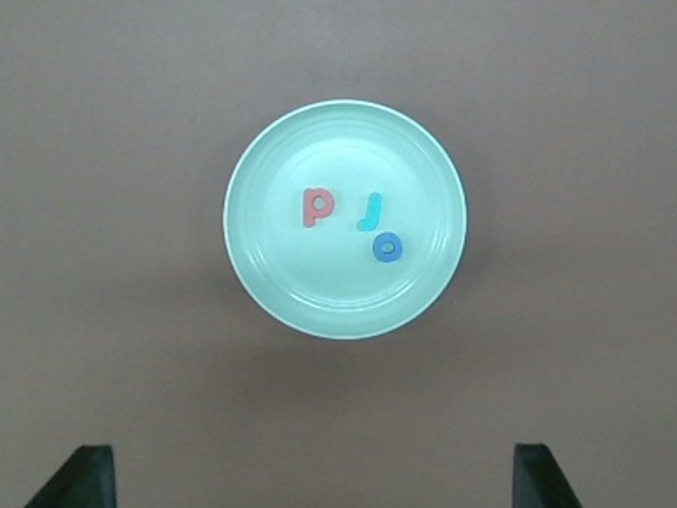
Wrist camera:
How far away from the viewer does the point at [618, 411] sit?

24.0 inches.

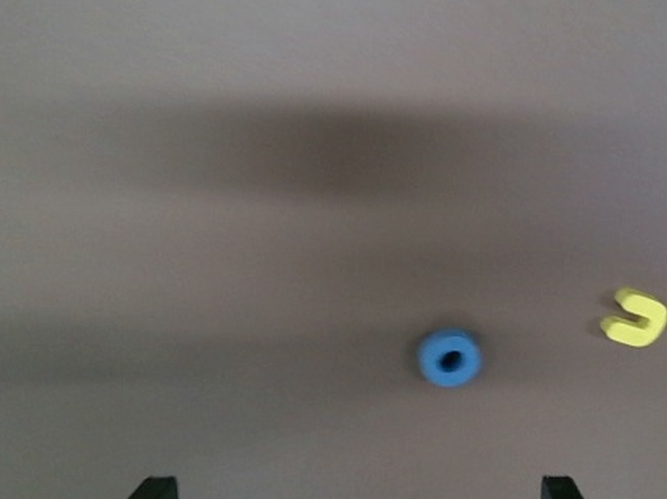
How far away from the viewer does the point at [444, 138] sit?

9.0 inches.

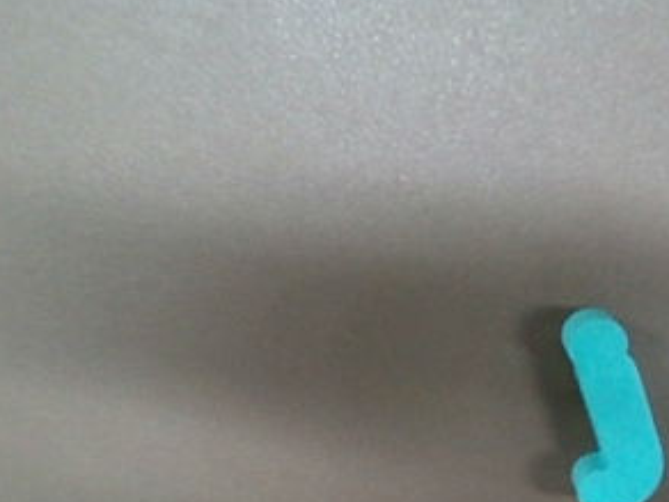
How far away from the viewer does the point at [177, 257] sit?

5.8 inches.

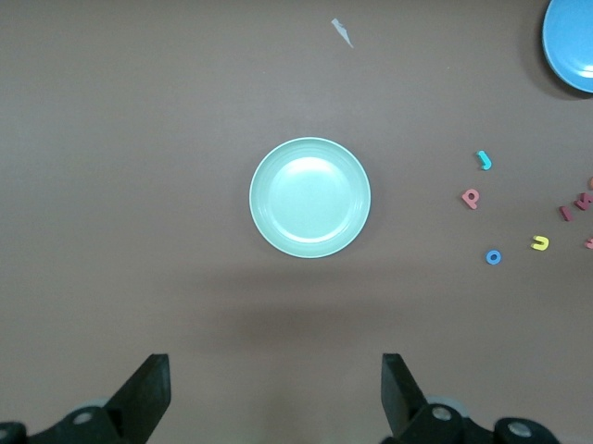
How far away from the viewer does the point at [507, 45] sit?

22.8 inches.

